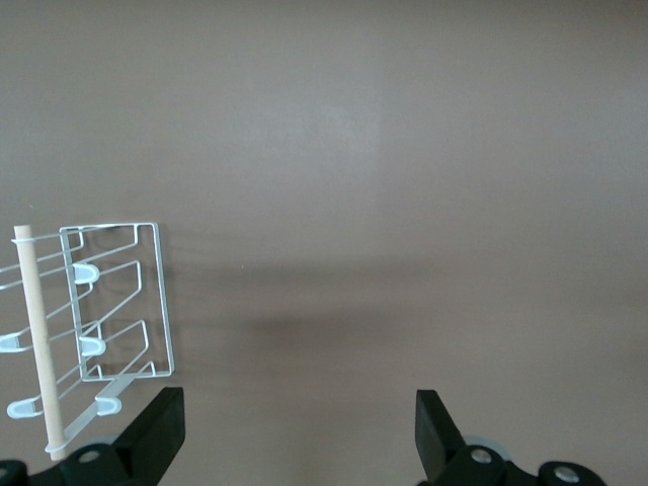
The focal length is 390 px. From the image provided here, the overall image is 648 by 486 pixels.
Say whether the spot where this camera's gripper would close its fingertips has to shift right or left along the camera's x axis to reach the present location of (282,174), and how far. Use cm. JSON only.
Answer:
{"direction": "left", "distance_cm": 5.1}

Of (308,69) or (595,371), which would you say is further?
(595,371)

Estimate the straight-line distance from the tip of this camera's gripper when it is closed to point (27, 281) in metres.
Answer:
0.366

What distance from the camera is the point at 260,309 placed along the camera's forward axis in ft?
1.878

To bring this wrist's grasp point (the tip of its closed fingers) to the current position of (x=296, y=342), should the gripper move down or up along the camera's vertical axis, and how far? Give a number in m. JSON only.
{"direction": "down", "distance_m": 0.079}

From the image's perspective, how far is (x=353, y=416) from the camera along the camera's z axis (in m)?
0.603

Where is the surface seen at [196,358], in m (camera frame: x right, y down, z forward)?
(-0.194, 0.166, 0.582)

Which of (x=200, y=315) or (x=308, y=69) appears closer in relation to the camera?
(x=308, y=69)

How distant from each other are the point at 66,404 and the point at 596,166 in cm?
85.3

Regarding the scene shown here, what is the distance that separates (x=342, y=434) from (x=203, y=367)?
0.239 meters

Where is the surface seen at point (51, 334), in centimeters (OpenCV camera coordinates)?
(-40.4, 12.8, 56.9)

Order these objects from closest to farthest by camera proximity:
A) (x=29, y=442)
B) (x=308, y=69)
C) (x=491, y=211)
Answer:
1. (x=308, y=69)
2. (x=491, y=211)
3. (x=29, y=442)

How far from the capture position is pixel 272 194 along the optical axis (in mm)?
547

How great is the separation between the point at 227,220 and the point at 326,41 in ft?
0.904

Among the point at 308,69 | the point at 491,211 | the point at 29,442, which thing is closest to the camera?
the point at 308,69

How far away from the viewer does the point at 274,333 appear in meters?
0.579

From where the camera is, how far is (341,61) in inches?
20.53

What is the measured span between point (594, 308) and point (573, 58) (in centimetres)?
36.0

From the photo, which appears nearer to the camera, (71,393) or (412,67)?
(412,67)

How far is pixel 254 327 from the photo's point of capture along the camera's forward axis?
1.892 feet

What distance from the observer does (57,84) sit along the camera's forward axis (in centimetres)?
51.7

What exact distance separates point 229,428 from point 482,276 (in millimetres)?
447

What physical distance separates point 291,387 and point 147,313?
0.239 m

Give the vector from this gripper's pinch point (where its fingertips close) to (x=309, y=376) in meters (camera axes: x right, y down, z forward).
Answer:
(-0.017, 0.132, 0.426)

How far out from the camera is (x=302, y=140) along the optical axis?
0.536 metres

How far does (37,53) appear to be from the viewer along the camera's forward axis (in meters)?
0.510

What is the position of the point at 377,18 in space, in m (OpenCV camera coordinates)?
(0.066, -0.302, 0.514)
